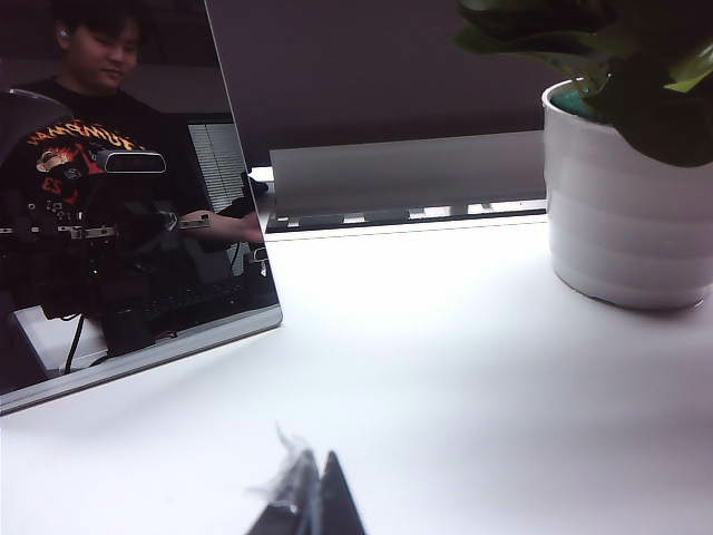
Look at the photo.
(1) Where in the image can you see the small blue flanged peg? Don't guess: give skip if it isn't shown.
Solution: skip
(2) Find the depth of the pot. Tell me briefly. Don't guess: give skip if it isn't shown.
Solution: Somewhere near 314 mm.
(3) What is the depth value of the dark tilted screen at (123, 212)? Tell me briefly. Don't guess: give skip if it isn't shown.
Solution: Maybe 303 mm.
